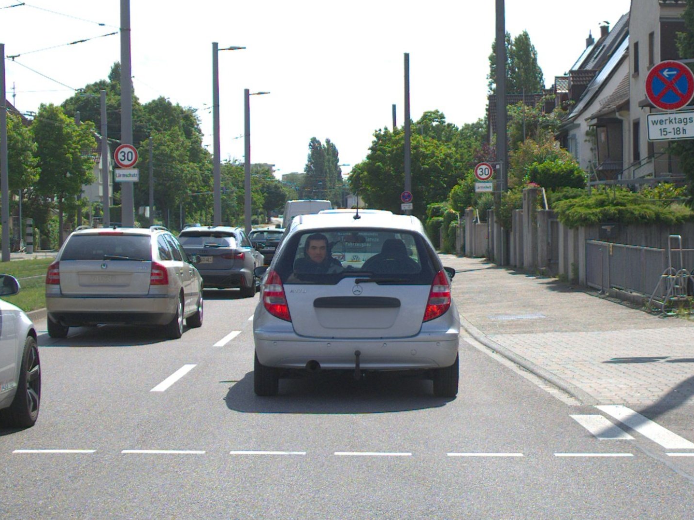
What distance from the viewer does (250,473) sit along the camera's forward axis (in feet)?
32.8

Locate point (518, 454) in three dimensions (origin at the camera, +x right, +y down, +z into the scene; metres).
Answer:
(1.13, 1.27, 10.91)

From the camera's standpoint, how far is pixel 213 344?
20721 millimetres

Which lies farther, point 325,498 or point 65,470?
point 65,470

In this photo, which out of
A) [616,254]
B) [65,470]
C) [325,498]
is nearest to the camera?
[325,498]

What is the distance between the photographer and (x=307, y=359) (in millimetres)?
13260

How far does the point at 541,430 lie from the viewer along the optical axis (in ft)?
39.8

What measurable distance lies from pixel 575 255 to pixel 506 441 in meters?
28.4

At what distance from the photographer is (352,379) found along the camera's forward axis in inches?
523

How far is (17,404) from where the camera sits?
445 inches

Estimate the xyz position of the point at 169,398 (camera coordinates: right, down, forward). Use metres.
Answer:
(-1.51, 1.17, 14.11)

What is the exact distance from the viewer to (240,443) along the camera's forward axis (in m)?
11.4

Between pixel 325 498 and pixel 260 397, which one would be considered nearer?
pixel 325 498

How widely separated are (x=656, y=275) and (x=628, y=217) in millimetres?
7017

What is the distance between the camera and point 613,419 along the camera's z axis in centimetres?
1276

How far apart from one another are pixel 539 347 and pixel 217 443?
9.20 m

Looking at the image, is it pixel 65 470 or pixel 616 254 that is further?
pixel 616 254

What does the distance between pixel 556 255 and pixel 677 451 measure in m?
33.6

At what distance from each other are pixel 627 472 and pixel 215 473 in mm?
2513

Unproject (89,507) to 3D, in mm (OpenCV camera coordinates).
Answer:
(-1368, 1308, 8835)

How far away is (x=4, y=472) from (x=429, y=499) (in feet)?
8.70

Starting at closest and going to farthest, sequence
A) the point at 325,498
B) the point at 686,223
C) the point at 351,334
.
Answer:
the point at 325,498 → the point at 351,334 → the point at 686,223

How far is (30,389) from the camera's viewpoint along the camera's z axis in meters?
11.5
